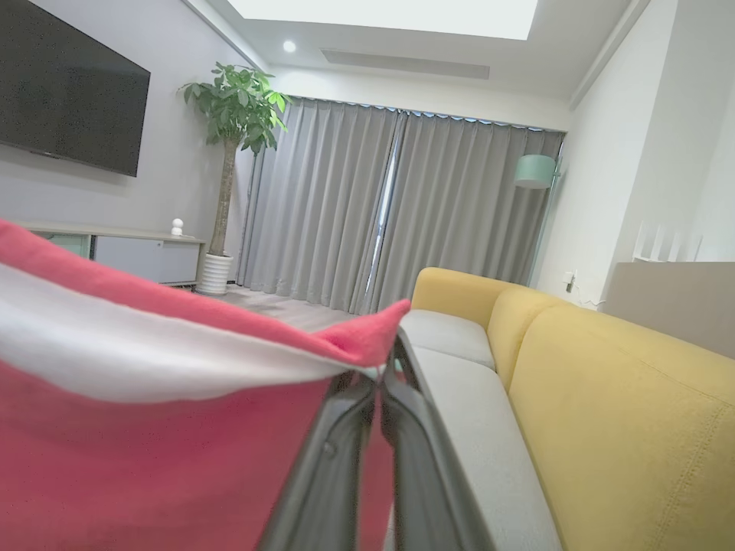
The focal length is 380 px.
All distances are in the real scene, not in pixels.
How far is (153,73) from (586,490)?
336.7 centimetres

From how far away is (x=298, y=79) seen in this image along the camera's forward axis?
3.921 m

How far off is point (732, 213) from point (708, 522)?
4.474 feet

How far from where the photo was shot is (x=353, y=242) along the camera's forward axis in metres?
3.860

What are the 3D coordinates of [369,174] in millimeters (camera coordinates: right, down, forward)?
(21, -994, 3817)

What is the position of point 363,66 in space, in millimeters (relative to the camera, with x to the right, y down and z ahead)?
(-37, -1944, 3661)

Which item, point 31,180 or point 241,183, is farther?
point 241,183

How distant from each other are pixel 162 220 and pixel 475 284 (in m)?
2.470

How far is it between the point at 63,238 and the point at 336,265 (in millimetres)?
2302

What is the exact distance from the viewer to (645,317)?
122.0cm

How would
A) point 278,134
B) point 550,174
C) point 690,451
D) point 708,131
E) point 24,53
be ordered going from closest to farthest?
point 690,451, point 708,131, point 24,53, point 550,174, point 278,134

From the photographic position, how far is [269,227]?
405.9 centimetres

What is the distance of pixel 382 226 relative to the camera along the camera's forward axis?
12.492 ft

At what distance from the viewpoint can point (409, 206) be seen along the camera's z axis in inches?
146.64

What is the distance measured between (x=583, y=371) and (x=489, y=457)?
0.924ft

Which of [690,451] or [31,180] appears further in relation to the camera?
[31,180]

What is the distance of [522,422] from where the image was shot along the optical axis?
3.712 ft

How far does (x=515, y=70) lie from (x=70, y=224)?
11.151ft

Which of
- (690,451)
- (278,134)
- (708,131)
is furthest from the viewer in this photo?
(278,134)

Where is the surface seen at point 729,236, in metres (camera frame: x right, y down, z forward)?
(1.282, -0.140, 1.289)

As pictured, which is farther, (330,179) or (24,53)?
(330,179)

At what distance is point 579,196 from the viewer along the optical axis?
240.1 cm

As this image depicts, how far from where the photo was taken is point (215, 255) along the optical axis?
332.8cm
